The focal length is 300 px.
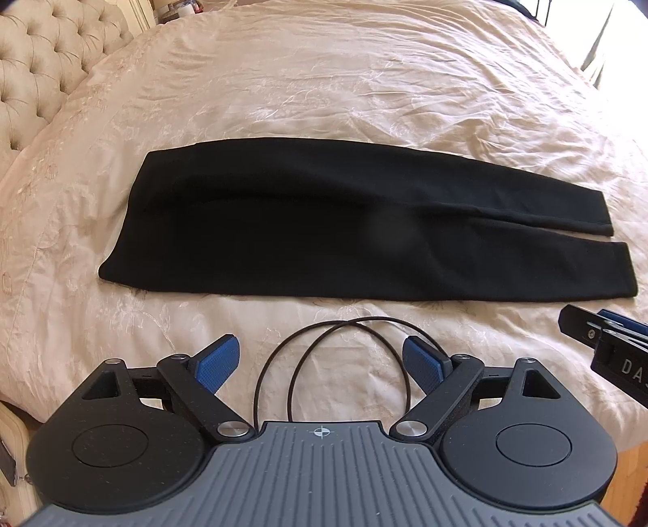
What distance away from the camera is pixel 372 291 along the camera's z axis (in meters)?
0.318

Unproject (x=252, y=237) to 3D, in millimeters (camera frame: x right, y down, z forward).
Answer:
(-83, -41, 362)

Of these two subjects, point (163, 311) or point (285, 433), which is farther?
point (163, 311)

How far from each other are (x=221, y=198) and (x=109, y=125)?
1.529 ft

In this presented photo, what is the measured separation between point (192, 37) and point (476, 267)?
1136 mm

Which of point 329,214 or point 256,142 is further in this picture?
point 256,142

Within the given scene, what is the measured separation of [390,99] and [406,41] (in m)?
0.372

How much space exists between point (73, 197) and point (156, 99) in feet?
1.102

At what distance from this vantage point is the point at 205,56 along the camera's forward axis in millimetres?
688

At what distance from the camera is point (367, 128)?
0.437m

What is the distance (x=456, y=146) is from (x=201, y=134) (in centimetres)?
44.6

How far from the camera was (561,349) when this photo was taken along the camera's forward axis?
0.841 feet

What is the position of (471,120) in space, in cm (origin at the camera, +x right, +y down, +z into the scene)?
(26.9, -26.7, 43.5)

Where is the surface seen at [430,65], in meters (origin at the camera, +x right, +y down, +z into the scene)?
(0.253, -0.473, 0.538)

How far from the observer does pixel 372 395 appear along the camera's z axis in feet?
0.851

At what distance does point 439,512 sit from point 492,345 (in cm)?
28.6

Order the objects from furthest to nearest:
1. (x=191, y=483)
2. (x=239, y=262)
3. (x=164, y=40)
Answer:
(x=164, y=40), (x=239, y=262), (x=191, y=483)

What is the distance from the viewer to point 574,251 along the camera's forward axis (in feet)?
1.020

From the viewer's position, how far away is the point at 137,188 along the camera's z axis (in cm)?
43.3

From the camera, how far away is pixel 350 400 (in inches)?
10.20

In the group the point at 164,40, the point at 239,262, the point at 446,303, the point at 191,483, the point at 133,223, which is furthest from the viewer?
the point at 164,40

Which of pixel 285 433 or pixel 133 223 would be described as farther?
pixel 133 223

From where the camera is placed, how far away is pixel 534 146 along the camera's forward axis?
1.334 ft
